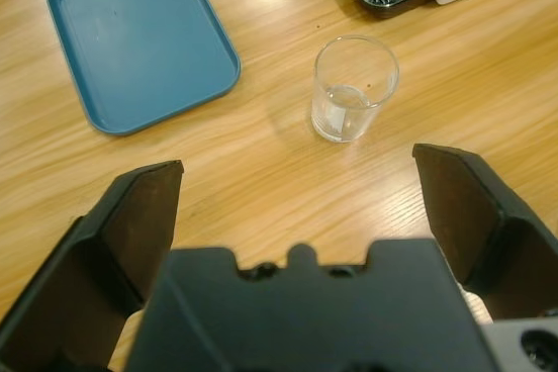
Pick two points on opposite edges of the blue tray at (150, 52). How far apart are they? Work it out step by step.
True span: about 17.5 cm
Opposite edges: (68, 63), (211, 6)
Span in the image = sqrt((211 - 68)^2 + (63 - 6)^2) = 154 px
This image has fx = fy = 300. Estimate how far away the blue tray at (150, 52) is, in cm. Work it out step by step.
Distance from the camera = focal length * true span / span in the image = 300 * 17.5 / 154 = 34.1 cm
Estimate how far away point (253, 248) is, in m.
0.30
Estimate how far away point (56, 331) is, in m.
0.06
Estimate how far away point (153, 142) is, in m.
0.33
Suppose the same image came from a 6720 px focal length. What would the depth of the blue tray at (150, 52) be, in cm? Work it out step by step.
Distance from the camera = focal length * true span / span in the image = 6720 * 17.5 / 154 = 763.6 cm
